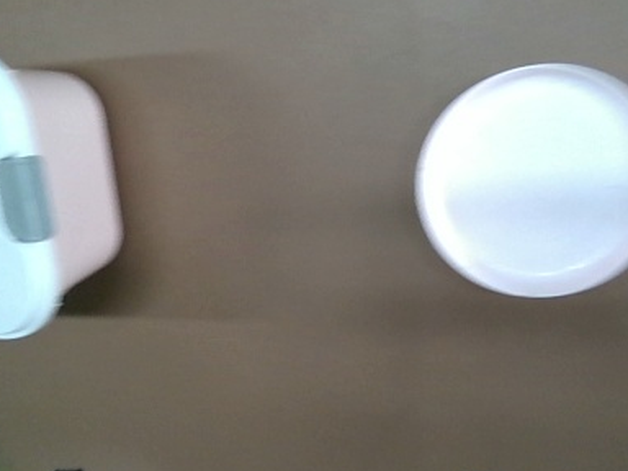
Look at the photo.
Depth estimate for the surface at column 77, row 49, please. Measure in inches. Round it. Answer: About 24 inches from the camera.
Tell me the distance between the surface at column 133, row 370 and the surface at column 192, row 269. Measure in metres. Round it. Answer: About 0.15 metres, straight-line.
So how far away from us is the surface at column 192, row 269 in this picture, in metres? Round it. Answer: The depth is 0.63 metres.
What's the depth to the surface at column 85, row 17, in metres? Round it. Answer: Close to 0.60 metres.
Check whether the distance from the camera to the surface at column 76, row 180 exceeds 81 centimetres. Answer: no
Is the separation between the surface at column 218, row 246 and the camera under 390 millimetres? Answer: no
